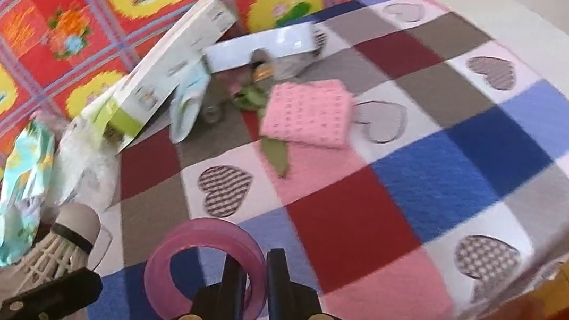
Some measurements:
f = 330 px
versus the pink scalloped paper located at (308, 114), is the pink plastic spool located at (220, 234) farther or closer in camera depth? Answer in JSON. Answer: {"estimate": "closer"}
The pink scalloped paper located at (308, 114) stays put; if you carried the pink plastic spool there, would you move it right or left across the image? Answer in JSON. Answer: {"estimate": "right"}
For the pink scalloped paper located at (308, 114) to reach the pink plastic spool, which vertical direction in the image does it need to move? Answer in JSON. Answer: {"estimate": "down"}
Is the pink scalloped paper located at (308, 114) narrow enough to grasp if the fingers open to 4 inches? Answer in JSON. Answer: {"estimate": true}
